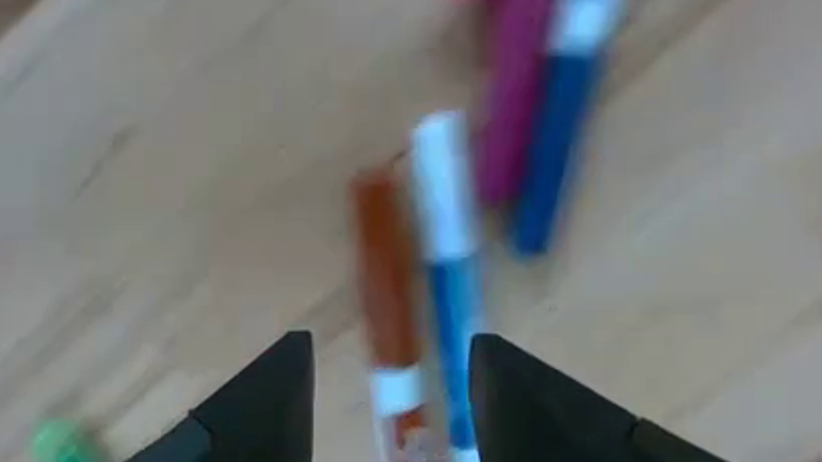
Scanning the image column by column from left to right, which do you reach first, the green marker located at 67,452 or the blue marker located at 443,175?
the green marker
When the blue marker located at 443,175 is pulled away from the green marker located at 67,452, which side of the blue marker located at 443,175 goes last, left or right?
left
